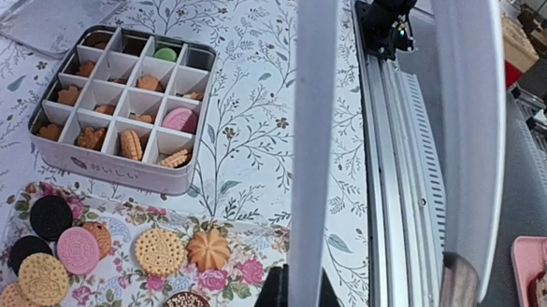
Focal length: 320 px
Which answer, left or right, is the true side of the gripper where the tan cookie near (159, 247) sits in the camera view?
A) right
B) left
B
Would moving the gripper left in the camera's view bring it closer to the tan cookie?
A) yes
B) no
A
